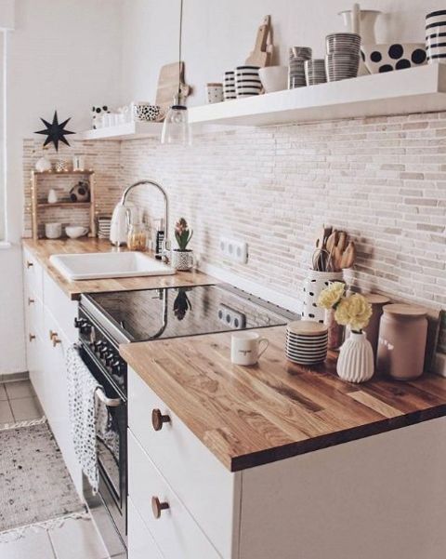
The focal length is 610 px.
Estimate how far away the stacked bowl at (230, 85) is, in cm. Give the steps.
Opposite edges: (228, 70), (230, 99)
Real span ≈ 10.6 cm
Span in pixels = √((230 − 228)² + (99 − 70)²) = 29 px
Depth = focal length × real span ÷ span in pixels = 610 × 10.6 ÷ 29 = 223.0 cm
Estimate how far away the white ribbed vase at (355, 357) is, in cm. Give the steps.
Opposite edges: (355, 331), (355, 383)
Real span ≈ 13.5 cm
Span in pixels = 383 − 331 = 52 px
Depth = focal length × real span ÷ span in pixels = 610 × 13.5 ÷ 52 = 158.4 cm
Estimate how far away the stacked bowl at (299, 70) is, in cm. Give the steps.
Opposite edges: (300, 46), (299, 87)
Real span ≈ 12.4 cm
Span in pixels = √((300 − 299)² + (87 − 46)²) = 41 px
Depth = focal length × real span ÷ span in pixels = 610 × 12.4 ÷ 41 = 184.5 cm
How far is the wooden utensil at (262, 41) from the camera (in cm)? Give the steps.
Opposite edges: (269, 15), (258, 67)
Real span ≈ 20.6 cm
Span in pixels = √((269 − 258)² + (67 − 15)²) = 53 px
Depth = focal length × real span ÷ span in pixels = 610 × 20.6 ÷ 53 = 237.1 cm
